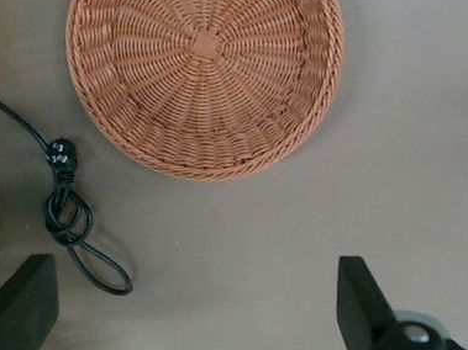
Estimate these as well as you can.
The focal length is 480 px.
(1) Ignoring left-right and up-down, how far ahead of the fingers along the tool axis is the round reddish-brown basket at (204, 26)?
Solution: About 39.1 centimeters
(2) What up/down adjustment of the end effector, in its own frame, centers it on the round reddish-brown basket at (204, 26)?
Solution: Up: 8.2 centimeters
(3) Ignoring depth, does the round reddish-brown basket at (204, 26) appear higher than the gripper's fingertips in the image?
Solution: Yes
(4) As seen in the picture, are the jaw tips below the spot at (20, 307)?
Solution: No
